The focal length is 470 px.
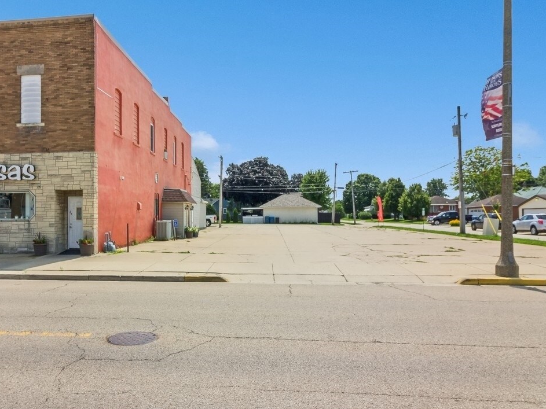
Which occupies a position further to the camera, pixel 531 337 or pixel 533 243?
pixel 533 243

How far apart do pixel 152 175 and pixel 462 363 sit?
23059 mm

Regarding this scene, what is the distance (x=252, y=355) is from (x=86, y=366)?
6.25ft

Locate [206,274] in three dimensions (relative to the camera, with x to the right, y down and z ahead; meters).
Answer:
(-1.82, 1.88, 12.37)

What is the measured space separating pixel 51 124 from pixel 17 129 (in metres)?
1.37

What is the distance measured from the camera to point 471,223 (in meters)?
47.5

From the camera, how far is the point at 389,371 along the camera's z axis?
5203mm

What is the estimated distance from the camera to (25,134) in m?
16.9

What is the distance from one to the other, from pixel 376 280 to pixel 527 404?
7739mm

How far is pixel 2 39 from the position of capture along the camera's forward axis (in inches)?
664

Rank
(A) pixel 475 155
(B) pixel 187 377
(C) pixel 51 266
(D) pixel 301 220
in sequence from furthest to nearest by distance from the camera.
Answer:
(D) pixel 301 220, (A) pixel 475 155, (C) pixel 51 266, (B) pixel 187 377

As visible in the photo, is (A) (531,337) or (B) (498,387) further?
(A) (531,337)

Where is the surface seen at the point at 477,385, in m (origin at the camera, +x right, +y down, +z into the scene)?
(1.99, 1.79, 4.87)

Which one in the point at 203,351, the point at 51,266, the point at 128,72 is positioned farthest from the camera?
the point at 128,72

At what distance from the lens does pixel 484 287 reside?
38.7 ft

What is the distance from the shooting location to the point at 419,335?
22.2ft

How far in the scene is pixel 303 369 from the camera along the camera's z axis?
16.9ft

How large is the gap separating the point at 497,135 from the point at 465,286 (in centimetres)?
685

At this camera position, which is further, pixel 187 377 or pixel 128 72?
pixel 128 72

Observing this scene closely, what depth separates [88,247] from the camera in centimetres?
1634

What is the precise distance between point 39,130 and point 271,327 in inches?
556

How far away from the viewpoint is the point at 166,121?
30.5 metres

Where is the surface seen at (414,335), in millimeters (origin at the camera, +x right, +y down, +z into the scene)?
(1933, 1827, 6770)
